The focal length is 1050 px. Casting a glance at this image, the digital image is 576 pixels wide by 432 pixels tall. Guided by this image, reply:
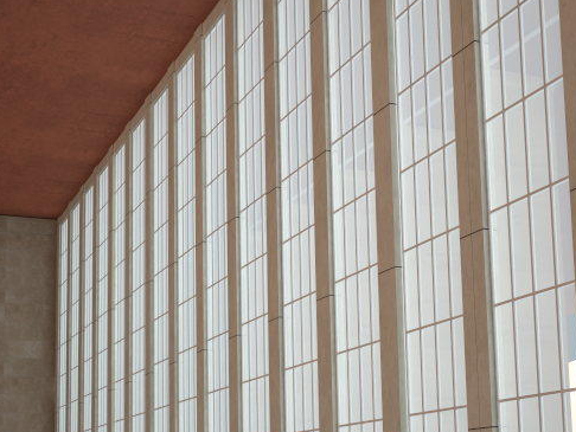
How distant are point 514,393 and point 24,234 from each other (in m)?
46.1

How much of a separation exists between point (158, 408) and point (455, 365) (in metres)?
21.1

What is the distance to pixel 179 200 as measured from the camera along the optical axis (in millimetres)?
37526

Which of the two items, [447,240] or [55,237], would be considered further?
[55,237]

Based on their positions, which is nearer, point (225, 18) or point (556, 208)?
point (556, 208)

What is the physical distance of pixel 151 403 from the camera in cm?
3887

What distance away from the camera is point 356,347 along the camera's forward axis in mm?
23096

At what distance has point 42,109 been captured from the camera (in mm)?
43634

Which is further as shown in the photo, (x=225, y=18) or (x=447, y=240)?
(x=225, y=18)

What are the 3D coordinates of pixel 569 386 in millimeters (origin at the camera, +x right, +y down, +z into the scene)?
(4373, 2635, 15871)

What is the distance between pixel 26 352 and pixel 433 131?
4188 cm

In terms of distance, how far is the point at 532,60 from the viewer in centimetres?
1774

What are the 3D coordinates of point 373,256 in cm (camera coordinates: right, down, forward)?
(186, 87, 2274)

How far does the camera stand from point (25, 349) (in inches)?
2281

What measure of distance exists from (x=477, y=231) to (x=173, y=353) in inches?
778

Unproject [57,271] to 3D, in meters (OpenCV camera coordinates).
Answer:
(-12.69, 3.15, 59.23)

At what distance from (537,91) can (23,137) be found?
33321 mm

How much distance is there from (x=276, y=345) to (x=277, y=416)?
186 centimetres

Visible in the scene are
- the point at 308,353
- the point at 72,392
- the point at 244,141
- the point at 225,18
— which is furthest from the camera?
the point at 72,392

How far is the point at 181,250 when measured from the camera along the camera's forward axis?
36.8 metres

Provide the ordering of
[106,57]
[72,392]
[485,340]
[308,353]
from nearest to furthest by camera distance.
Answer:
[485,340], [308,353], [106,57], [72,392]

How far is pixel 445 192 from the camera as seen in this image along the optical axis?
2002 centimetres

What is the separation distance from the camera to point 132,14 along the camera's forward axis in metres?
35.4
